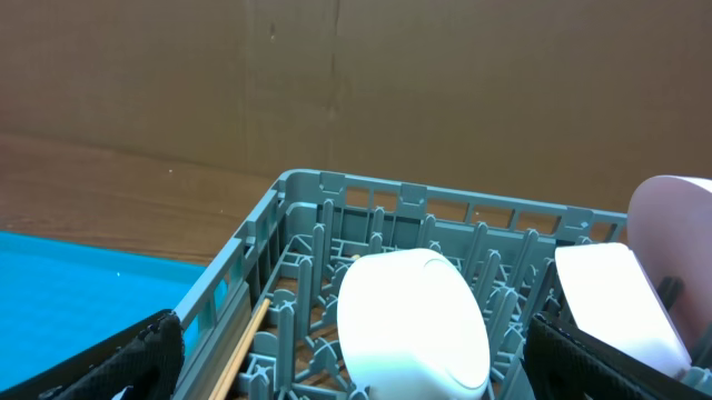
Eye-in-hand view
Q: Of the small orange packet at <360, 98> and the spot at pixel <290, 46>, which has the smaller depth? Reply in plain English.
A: There isn't a small orange packet in this view.
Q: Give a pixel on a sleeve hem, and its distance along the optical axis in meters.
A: I can't find the sleeve hem in this picture.
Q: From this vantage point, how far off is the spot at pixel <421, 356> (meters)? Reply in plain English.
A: Roughly 0.193m from the viewpoint.
